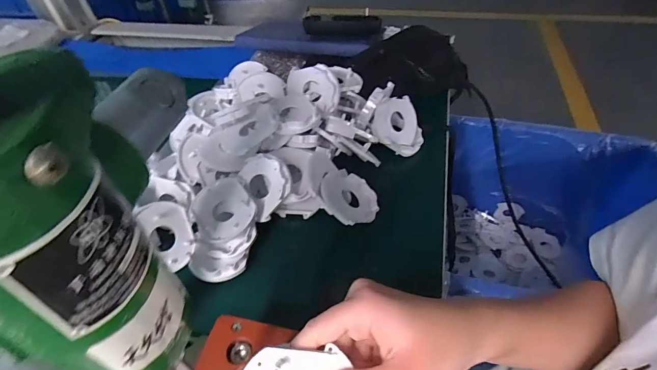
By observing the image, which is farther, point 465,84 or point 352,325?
point 465,84

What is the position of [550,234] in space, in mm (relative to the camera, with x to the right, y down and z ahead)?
(541, 121, 897)

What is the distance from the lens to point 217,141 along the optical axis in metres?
0.416

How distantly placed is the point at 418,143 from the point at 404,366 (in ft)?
1.091

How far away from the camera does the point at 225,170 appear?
0.392 meters

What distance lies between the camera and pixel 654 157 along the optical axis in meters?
0.741

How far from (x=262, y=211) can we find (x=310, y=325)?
0.591ft

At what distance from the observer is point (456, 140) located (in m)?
0.826

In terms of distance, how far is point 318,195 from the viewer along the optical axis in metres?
0.385

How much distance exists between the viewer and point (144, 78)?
0.508 ft

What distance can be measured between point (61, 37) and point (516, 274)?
1110 millimetres

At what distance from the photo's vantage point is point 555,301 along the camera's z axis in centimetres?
27.3

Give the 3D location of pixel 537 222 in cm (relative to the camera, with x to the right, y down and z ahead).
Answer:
(52.1, 9.4, 92.1)

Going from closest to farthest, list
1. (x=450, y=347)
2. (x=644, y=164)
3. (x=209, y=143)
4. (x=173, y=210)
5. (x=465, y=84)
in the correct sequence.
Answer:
(x=450, y=347) < (x=173, y=210) < (x=209, y=143) < (x=465, y=84) < (x=644, y=164)

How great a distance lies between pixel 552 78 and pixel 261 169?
2.653 feet

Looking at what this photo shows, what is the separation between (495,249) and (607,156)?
30.0cm

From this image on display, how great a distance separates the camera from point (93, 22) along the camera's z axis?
894 millimetres

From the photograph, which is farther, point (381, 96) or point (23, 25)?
point (23, 25)

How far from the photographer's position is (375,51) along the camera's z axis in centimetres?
51.9

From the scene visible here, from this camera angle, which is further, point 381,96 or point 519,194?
point 519,194

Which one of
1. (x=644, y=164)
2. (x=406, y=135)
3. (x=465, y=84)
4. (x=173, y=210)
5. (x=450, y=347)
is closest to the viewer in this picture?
(x=450, y=347)

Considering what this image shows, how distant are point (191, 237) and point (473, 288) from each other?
0.396 meters

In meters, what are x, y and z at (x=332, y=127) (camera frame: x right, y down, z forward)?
(0.005, -0.070, 0.449)
